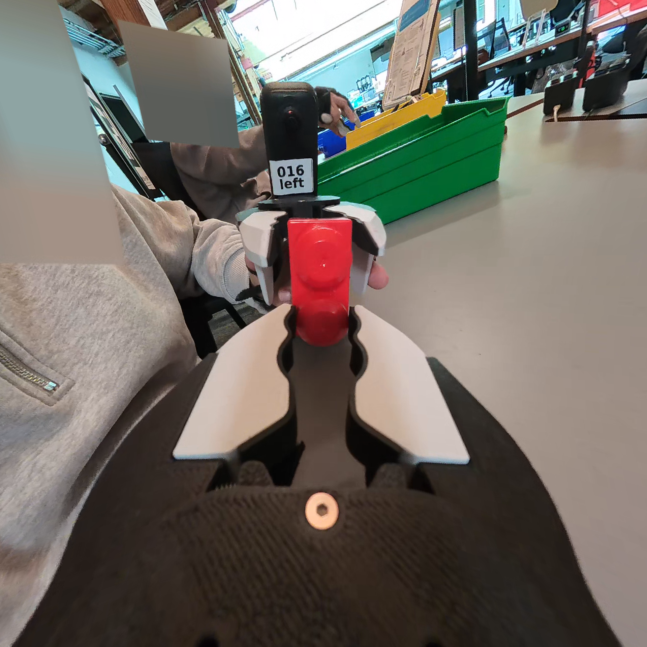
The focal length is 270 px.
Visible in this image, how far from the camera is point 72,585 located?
4.4 centimetres

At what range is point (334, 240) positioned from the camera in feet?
0.383

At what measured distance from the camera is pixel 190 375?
0.086 metres

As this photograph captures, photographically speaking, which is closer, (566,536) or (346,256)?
(566,536)

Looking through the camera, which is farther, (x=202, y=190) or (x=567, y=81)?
(x=202, y=190)

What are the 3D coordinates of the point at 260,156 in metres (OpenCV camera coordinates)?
(-0.194, -0.517, 0.842)

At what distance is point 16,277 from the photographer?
0.646ft

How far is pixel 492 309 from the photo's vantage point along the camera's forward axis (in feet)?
0.758

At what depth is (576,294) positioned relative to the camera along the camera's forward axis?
21.0 cm

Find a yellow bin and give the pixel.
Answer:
(395, 119)

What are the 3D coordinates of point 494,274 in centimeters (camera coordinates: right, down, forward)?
(16.5, -4.7, 26.2)

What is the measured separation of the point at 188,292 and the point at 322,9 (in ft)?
22.602

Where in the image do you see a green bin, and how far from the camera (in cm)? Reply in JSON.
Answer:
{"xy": [420, 157], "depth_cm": 38.9}

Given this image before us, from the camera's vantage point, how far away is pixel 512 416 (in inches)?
6.37

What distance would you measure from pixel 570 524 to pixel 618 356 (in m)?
0.108

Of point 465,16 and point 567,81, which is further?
point 465,16

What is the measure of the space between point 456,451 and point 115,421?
9.30 inches

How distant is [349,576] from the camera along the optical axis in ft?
0.140

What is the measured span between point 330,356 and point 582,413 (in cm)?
17.8
